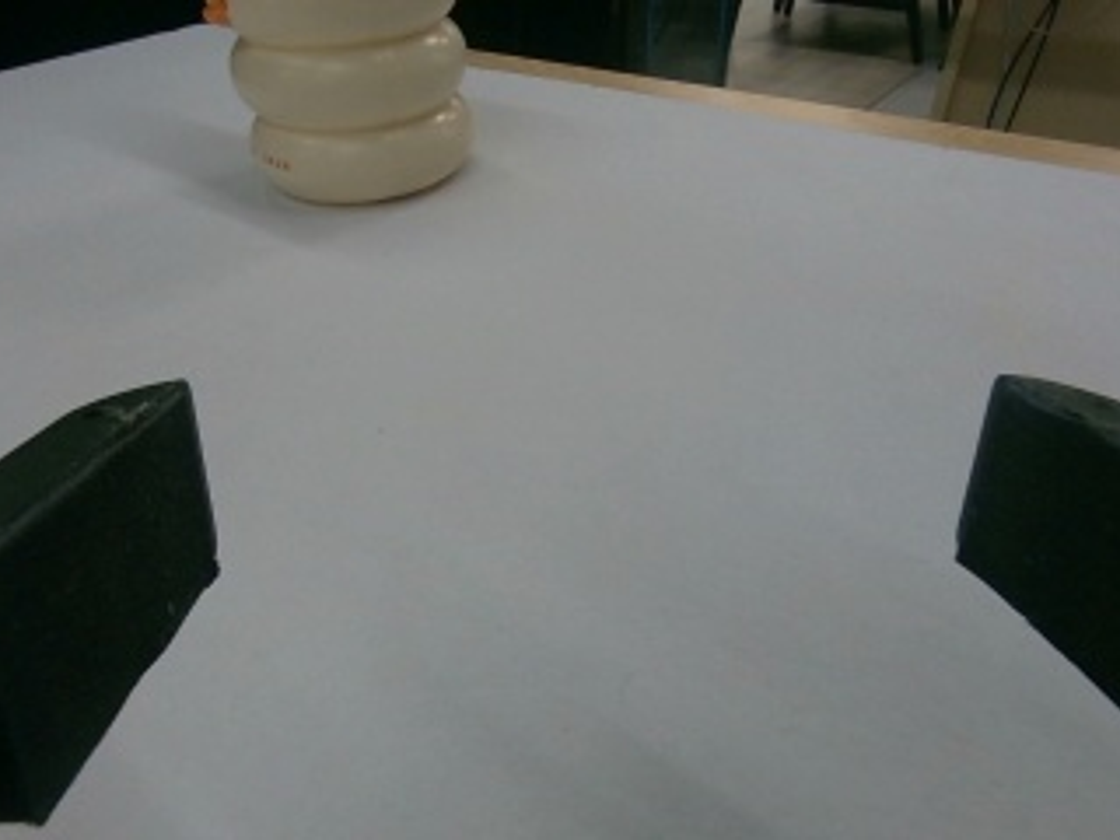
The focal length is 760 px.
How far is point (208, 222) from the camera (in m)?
0.333
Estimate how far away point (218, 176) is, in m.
0.374
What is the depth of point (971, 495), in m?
0.086
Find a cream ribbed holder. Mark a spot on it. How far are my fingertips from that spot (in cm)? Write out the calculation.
Where the fingertips would meet: pixel (591, 463), depth ≈ 11.2 cm
Cream ribbed holder: pixel (348, 64), depth ≈ 29.9 cm
Forward = object depth − fingertip depth = 29.9 − 11.2 = 18.7 cm
Right of the fingertips ≈ -8.1 cm
Down from the fingertips ≈ -14.6 cm
Straight-line distance = √(forward² + right² + down²) = √(18.7² + (-8.1)² + (-14.6)²) = 25.1 cm
